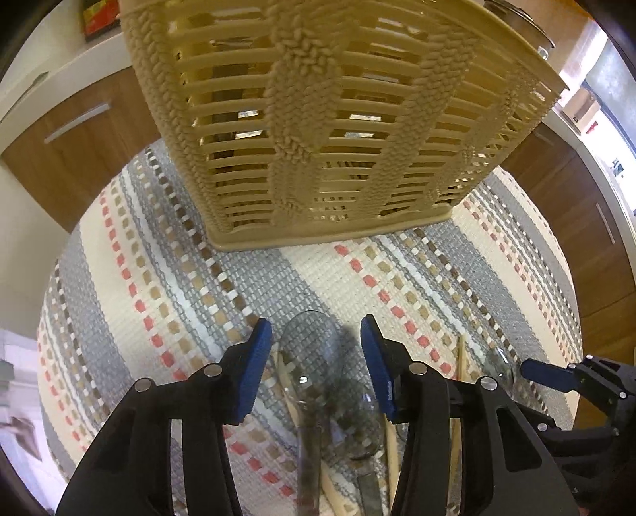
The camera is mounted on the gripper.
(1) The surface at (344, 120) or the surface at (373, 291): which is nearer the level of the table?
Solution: the surface at (373, 291)
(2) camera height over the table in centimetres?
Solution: 13.6 centimetres
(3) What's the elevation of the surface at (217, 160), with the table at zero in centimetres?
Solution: 7.3 centimetres
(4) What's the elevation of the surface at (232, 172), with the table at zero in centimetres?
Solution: 6.5 centimetres
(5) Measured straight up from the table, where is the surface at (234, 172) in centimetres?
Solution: 6.5 centimetres
